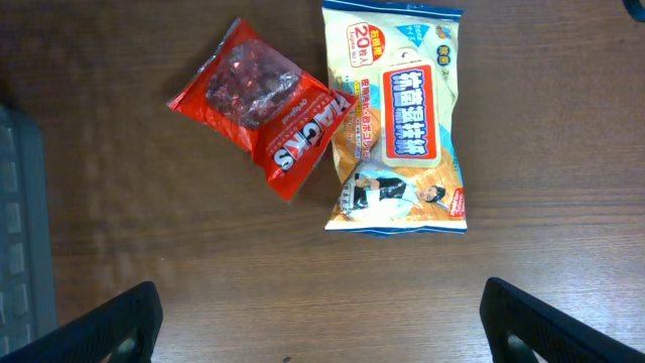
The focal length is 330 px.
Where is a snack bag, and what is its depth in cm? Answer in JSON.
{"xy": [252, 95], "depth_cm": 30.0}
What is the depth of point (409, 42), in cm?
29.4
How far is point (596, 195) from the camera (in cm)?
32.7
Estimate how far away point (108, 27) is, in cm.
33.8
